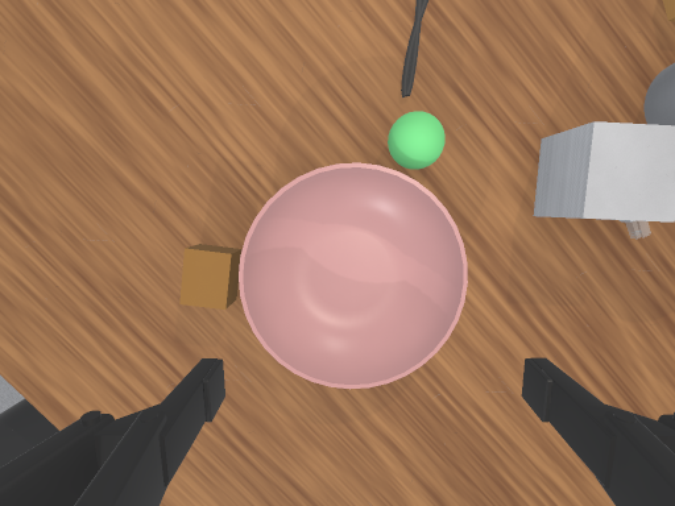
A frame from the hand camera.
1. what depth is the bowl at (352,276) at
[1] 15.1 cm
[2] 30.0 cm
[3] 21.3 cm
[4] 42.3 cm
2
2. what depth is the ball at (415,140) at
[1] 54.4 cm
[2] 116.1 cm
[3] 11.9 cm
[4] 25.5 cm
4
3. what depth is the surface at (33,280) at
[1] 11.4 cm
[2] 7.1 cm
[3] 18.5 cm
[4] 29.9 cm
4
